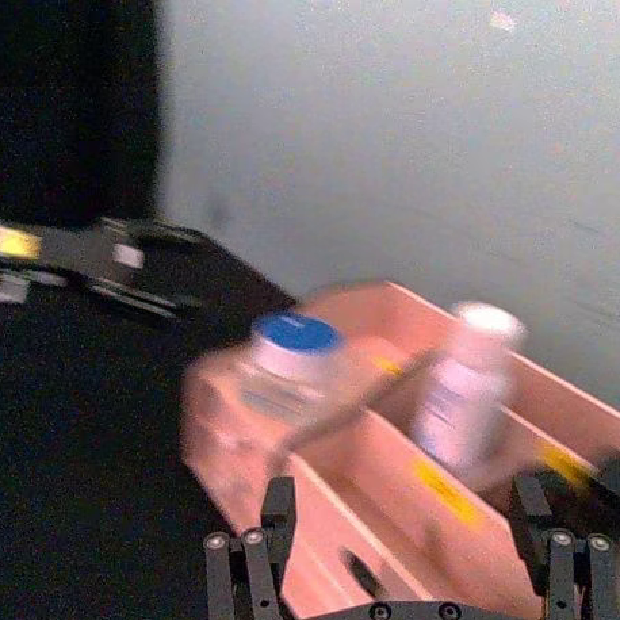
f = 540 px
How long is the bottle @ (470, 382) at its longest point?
9.6 cm end to end.

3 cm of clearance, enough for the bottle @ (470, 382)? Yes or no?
no

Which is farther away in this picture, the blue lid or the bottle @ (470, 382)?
The blue lid is more distant.

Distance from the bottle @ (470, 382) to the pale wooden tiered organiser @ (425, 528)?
9.7 cm or so.

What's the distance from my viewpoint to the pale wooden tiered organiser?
Depth: 31.7 cm.

